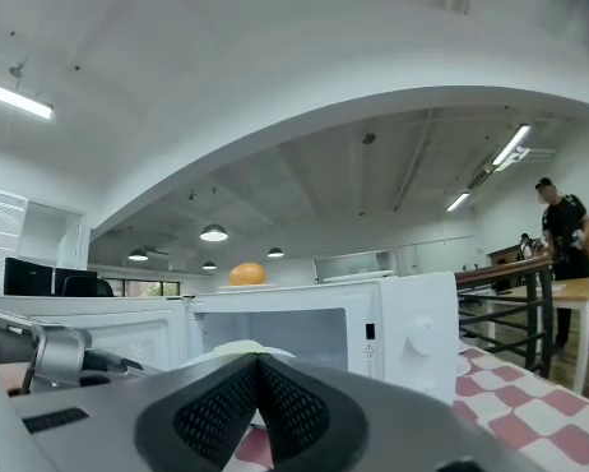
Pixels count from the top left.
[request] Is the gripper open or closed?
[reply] It looks closed
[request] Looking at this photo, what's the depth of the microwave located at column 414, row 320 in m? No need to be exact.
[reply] Around 0.2 m.
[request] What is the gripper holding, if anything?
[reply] Nothing clearly visible
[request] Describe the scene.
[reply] A white microwave with its door open stands on a red and white checked tablecloth, with a rounded orange object on top. Behind it is a large room with a pale ceiling, hanging lamps and long ceiling lights. A person in dark clothes and a cap stands on the right near a wooden table.
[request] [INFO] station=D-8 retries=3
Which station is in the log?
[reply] The station in the log is D-8.
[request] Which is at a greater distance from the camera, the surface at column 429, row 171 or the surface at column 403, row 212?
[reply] The surface at column 403, row 212.
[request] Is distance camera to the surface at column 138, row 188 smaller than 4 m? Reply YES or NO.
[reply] YES.
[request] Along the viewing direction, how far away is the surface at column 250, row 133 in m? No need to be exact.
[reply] Around 1.4 m.
